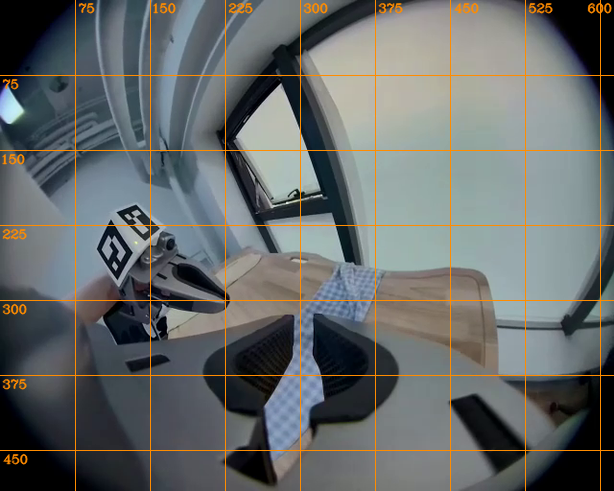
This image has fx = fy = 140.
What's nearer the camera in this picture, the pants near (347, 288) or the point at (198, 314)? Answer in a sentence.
Pretty sure it's the pants near (347, 288).
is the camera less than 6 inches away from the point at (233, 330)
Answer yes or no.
Yes.
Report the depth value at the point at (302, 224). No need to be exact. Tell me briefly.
44 inches or so.
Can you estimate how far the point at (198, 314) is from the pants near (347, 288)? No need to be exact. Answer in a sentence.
I'd say 27 inches.
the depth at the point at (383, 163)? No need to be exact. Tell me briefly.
Approximately 23 inches.
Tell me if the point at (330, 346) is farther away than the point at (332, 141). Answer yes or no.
No.
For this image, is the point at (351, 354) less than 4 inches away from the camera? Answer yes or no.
Yes.
